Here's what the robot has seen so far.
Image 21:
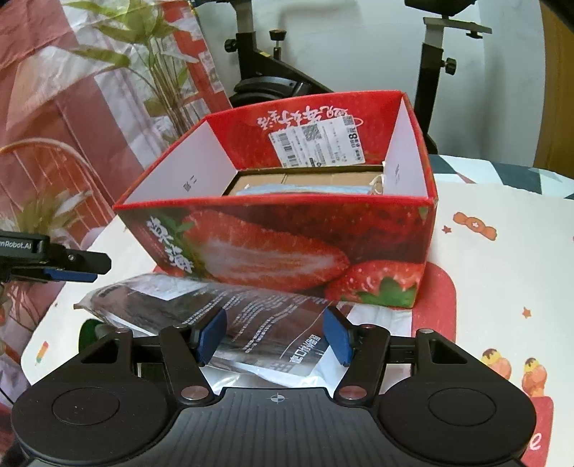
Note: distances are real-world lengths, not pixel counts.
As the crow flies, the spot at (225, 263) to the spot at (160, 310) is 96 mm.
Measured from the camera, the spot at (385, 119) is 295 mm away.
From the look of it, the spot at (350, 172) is 371 mm from the camera.
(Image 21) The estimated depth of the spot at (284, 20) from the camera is 767 mm.
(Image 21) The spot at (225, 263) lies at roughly 257 mm from the camera.
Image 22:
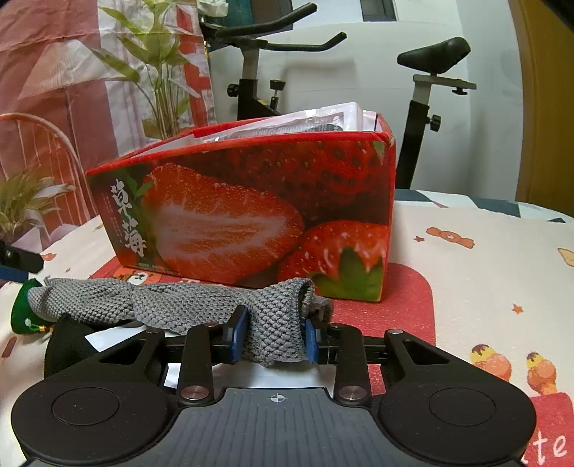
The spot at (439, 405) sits 49 mm from the camera.
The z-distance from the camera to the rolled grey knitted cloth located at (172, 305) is 167 mm.
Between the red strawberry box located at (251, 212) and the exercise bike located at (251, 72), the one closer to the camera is the red strawberry box.
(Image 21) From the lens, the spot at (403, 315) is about 219 mm away.
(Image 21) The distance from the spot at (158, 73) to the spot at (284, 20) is 619 mm.
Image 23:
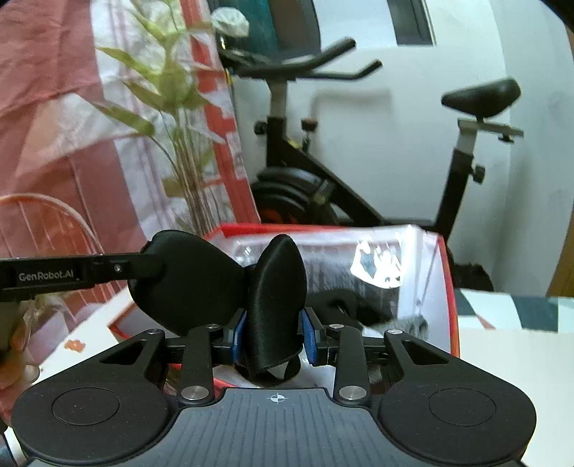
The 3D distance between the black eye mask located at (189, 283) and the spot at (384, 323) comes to 173 mm.
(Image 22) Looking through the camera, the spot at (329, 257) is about 188 mm away.
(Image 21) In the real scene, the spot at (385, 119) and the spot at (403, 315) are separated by 240 mm, point to point.
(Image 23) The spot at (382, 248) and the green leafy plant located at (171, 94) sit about 581 mm from each other.
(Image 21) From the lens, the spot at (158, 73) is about 518 mm away.
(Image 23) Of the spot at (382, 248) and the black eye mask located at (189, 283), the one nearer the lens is the black eye mask located at (189, 283).
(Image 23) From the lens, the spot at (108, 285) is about 488 mm away.
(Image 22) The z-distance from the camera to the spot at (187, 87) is 659 mm.
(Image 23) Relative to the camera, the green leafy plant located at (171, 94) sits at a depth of 530 mm.
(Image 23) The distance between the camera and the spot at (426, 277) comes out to 255 mm.
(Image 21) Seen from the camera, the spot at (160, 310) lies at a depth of 170 mm.
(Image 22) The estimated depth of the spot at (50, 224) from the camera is 401 mm.
